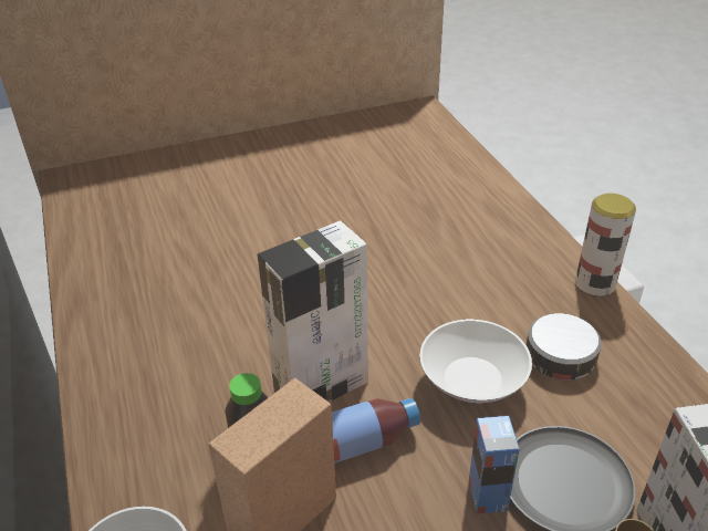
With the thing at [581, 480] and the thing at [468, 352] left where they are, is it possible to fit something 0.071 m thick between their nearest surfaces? No.
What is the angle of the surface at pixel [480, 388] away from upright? About 90 degrees.
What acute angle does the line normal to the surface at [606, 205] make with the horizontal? About 88 degrees.
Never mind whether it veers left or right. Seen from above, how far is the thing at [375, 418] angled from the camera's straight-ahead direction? About 70 degrees.
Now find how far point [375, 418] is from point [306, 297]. About 0.150 m.
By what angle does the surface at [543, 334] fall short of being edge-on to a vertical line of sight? About 90 degrees.
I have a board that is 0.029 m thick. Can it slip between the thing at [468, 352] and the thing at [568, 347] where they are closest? No.
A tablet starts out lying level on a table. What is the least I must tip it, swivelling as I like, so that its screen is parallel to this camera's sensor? About 51 degrees.
